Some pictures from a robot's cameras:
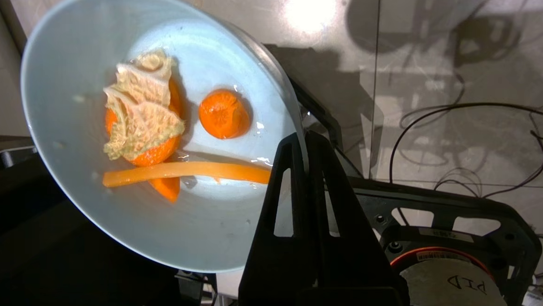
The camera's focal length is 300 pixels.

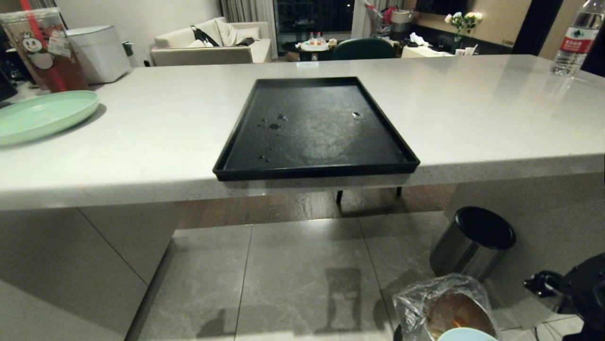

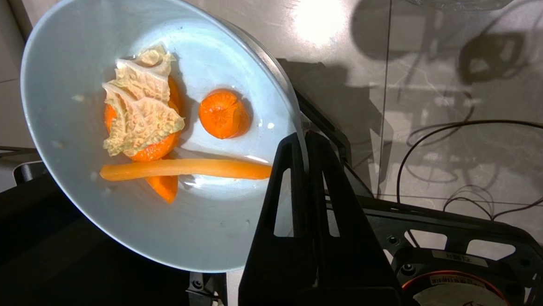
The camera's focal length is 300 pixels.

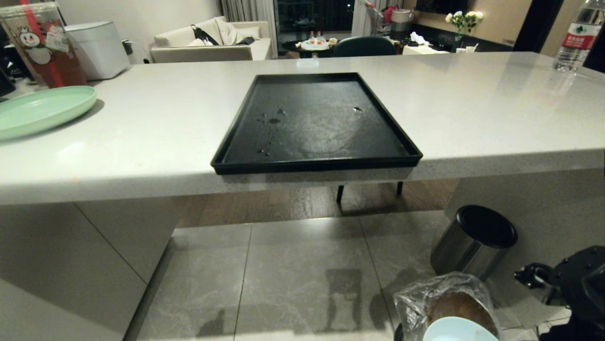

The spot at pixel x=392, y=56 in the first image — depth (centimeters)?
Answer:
66.7 cm
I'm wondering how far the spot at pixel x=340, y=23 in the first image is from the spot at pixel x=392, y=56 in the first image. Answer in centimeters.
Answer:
13.7 cm
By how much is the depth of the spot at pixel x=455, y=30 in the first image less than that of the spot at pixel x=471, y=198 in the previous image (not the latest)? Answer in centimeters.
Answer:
12.5 cm
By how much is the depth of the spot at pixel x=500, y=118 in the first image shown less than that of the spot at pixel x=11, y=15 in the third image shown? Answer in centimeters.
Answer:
24.4 cm
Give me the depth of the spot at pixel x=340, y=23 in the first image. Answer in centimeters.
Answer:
66.7 cm
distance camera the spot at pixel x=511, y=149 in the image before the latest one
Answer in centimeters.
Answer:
66.7 cm
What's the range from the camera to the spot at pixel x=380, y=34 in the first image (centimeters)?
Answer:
65.6 cm
